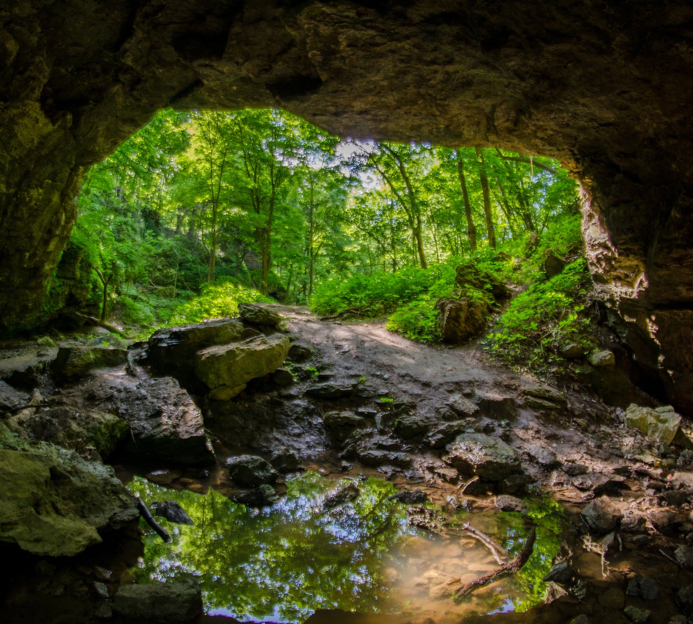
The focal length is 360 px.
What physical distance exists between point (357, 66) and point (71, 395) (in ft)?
19.8

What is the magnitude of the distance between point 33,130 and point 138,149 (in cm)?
610

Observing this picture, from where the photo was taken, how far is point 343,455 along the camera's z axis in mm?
5047

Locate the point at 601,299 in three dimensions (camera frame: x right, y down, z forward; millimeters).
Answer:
(4511, -216, 6375)

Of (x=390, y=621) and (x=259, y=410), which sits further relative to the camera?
(x=259, y=410)

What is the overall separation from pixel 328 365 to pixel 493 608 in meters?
5.19

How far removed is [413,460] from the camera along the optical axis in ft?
16.1

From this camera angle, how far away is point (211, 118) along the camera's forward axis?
14.7 meters

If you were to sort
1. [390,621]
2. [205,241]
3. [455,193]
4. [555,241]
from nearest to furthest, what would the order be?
[390,621]
[555,241]
[455,193]
[205,241]

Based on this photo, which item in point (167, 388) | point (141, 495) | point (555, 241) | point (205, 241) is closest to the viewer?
point (141, 495)

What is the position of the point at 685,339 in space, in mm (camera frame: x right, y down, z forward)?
(4821, 397, 5125)

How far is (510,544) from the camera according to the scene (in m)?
3.17

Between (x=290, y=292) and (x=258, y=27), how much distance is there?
25.9m

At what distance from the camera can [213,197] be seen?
51.7ft

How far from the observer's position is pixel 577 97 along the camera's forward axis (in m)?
4.12

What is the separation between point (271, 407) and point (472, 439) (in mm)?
3154

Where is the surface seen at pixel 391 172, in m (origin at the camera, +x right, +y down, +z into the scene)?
(2.01, -6.27, 16.23)

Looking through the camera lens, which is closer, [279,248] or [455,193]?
[455,193]

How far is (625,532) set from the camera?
10.8 ft

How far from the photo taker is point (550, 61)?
3773 mm

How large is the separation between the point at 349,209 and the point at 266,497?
18452mm

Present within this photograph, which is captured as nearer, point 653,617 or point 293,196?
point 653,617

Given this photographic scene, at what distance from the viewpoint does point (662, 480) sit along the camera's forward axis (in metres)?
4.25
